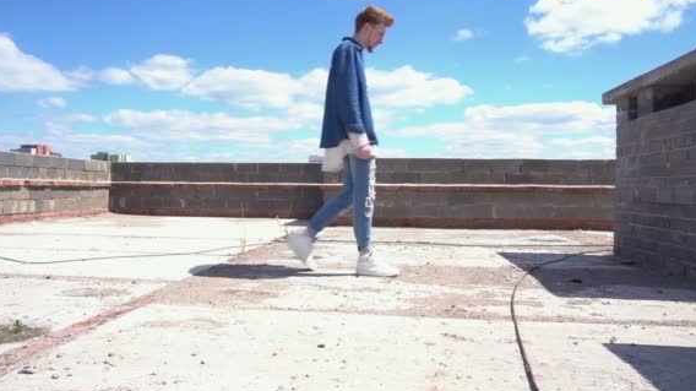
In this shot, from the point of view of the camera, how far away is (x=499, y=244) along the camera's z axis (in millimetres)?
6656

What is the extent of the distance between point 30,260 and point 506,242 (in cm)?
488

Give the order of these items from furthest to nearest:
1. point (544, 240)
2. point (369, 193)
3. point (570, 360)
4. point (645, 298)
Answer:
point (544, 240)
point (369, 193)
point (645, 298)
point (570, 360)

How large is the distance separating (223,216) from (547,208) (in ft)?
18.0

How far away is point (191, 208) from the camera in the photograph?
10965 millimetres

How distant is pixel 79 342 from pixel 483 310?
6.32ft

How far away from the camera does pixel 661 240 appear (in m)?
4.76

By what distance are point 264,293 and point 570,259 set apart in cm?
311

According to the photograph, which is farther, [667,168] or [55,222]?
[55,222]

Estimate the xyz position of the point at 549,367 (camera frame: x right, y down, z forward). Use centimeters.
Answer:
(73, 62, 219)

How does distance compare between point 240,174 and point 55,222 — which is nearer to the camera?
point 55,222

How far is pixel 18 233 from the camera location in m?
6.74

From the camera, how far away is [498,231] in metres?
8.92

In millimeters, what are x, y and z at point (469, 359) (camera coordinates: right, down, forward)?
(455, 613, 2267)

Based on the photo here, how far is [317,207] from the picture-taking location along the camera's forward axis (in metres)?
10.6

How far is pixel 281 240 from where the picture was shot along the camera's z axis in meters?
6.41

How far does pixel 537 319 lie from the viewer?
2.96 meters

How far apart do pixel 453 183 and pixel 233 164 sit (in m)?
4.06

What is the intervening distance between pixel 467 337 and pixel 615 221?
3.76 meters

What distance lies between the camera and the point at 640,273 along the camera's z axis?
4587 millimetres

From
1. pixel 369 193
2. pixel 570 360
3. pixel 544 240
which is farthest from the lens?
pixel 544 240

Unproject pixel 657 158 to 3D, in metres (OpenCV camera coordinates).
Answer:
(2.47, -0.29, 4.83)

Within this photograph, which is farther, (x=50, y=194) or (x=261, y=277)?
(x=50, y=194)
